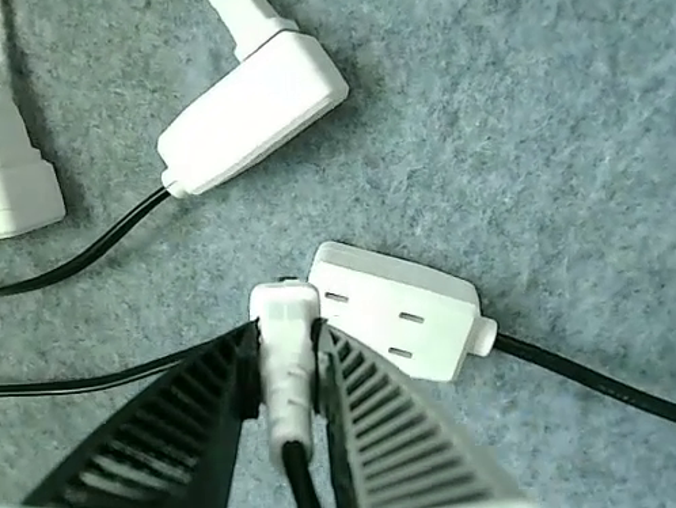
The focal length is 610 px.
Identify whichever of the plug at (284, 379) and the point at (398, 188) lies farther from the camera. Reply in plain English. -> Between the plug at (284, 379) and the point at (398, 188), the more distant from the lens is the point at (398, 188).
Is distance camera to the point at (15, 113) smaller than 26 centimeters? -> Yes
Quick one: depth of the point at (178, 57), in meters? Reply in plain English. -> In camera coordinates, the point at (178, 57) has a depth of 0.178 meters.
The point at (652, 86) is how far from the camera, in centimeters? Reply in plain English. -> From the lens, the point at (652, 86) is about 16.0 centimeters away.
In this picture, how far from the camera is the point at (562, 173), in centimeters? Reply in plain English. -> The depth of the point at (562, 173) is 17.1 centimeters.
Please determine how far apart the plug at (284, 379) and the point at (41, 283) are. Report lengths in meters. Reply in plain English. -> In the real scene, the plug at (284, 379) and the point at (41, 283) are separated by 0.115 meters, point to point.
